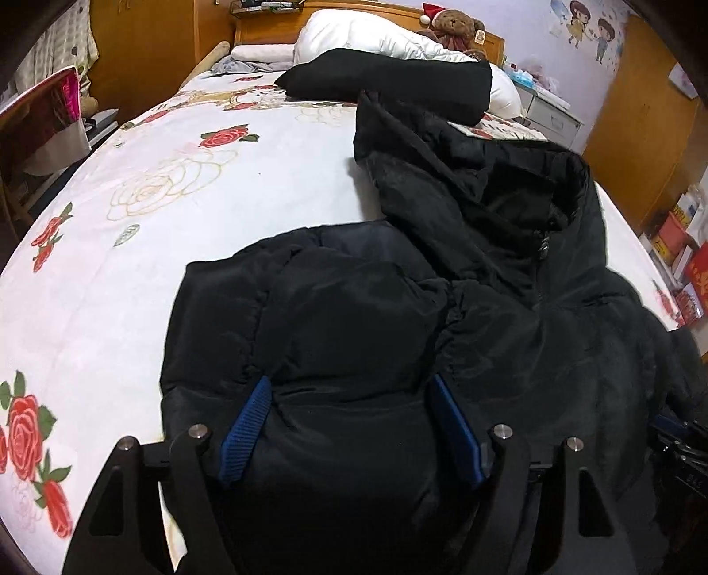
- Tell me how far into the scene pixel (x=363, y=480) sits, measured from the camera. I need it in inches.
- 3.0in
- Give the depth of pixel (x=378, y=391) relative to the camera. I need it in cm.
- 10.3cm
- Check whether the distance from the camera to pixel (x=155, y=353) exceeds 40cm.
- no
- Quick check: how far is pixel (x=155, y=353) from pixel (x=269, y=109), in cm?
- 54.4cm
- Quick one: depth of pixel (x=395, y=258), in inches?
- 6.5in
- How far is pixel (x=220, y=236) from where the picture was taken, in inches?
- 8.4in
